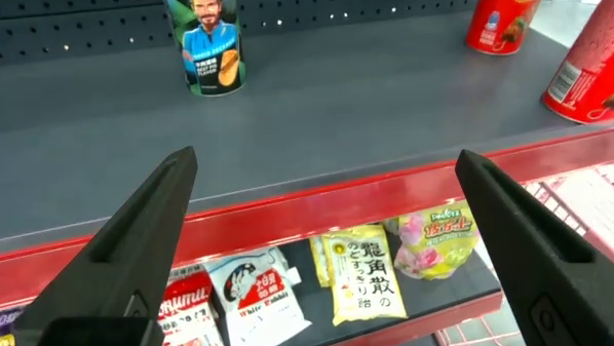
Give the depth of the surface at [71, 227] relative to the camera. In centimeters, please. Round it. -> 24 cm or so.
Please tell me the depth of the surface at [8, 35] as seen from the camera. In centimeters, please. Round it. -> Around 40 cm.
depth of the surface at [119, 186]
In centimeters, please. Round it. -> 27 cm from the camera.
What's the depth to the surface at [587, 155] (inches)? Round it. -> About 13 in from the camera.
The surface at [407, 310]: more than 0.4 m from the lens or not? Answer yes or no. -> yes
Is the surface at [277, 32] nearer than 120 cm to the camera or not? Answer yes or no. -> yes
